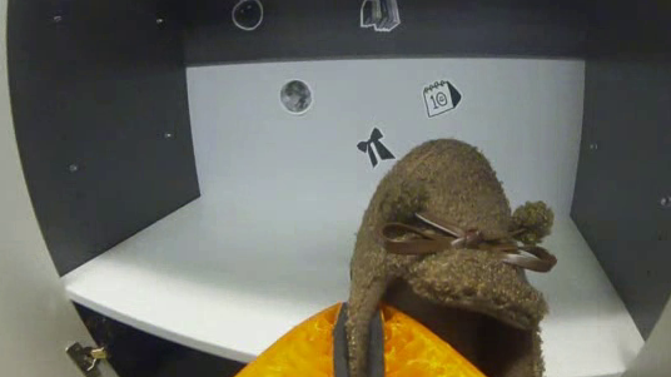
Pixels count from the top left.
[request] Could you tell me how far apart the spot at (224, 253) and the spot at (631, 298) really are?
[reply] 36.3 centimetres
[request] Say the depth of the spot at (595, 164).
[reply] 33.1 centimetres
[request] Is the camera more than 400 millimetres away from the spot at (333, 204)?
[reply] yes
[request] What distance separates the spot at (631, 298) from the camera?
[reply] 22.6 centimetres
